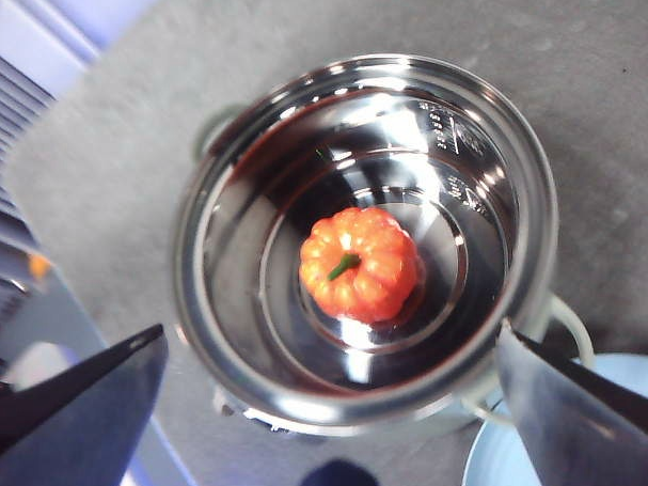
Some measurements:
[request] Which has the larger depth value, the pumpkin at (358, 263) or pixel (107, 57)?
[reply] pixel (107, 57)
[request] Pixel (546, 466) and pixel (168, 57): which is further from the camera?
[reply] pixel (168, 57)
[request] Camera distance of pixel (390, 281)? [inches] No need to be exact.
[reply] 12 in
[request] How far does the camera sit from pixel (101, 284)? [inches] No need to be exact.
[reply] 21 in
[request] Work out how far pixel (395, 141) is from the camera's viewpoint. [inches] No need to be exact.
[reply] 14 in
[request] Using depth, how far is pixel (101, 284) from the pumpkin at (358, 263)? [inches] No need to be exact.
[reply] 13 in
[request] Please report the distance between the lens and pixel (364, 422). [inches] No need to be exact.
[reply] 10 in
